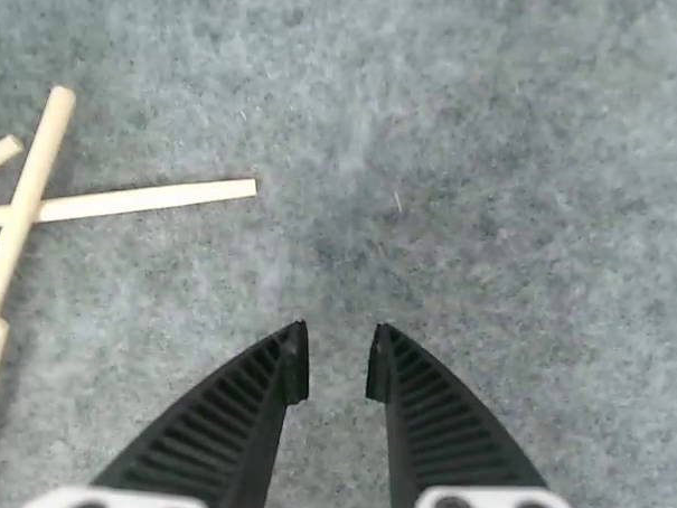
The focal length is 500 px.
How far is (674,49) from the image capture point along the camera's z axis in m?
0.138

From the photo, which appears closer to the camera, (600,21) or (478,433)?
(478,433)

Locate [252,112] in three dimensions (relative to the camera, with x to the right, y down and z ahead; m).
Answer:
(-0.024, -0.039, 0.140)

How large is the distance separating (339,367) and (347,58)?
0.283 feet

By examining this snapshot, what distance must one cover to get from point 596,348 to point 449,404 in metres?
0.068

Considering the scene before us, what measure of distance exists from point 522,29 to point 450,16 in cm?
2.0

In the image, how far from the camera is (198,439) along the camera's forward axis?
0.089m

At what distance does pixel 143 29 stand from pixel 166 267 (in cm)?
6.5

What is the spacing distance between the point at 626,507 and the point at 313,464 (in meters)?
0.094

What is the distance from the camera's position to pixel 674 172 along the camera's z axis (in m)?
0.140

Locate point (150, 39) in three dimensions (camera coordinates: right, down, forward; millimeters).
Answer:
(-51, -58, 139)

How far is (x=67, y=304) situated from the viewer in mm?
144

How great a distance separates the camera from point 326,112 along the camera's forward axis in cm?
14.0

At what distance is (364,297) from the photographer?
14.3cm

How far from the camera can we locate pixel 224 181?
0.142 meters

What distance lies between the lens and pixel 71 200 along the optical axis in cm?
14.1

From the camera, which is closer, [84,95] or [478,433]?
[478,433]

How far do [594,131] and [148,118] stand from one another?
123 mm

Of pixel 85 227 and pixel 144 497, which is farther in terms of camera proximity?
pixel 85 227

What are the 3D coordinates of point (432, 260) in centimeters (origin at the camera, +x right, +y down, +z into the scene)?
(2.7, 0.2, 14.2)

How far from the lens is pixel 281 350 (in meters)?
0.116
